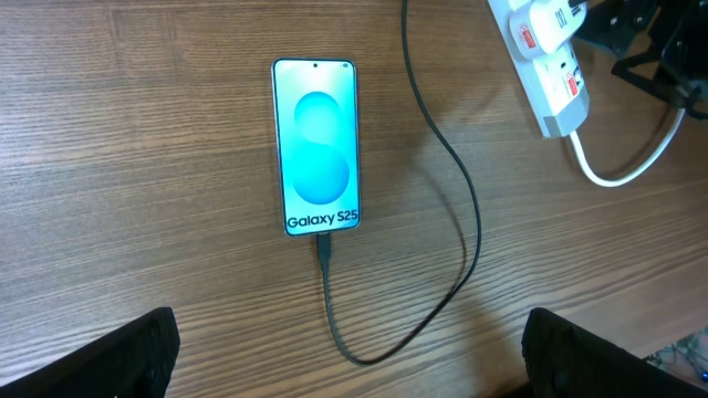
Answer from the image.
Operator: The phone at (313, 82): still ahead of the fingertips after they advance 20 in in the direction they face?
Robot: no
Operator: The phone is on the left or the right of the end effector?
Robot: left
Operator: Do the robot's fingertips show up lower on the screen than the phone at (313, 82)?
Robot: yes
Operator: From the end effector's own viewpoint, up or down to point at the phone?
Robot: up
